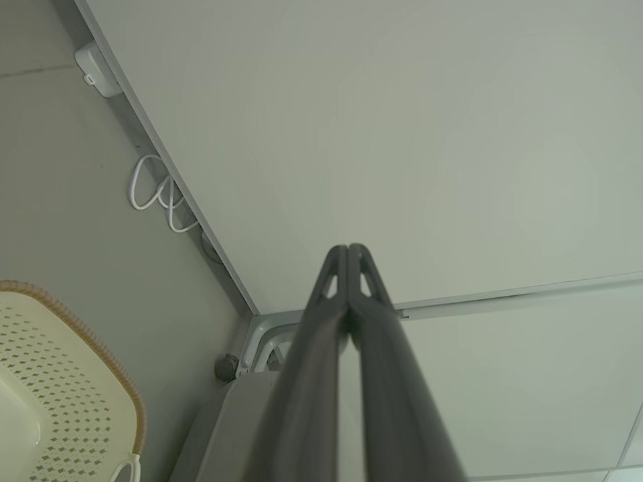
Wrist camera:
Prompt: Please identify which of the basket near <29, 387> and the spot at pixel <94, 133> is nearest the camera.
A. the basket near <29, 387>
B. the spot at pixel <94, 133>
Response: A

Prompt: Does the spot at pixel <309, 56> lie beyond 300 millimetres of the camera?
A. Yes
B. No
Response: A

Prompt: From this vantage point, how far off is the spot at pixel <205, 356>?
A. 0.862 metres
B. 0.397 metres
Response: A

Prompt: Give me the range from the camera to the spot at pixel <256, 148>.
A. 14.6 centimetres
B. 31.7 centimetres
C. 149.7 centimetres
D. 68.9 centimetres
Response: D

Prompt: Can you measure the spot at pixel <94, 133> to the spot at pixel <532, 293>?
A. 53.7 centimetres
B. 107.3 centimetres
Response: B

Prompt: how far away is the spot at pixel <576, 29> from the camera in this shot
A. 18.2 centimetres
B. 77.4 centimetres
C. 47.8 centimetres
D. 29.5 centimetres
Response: C

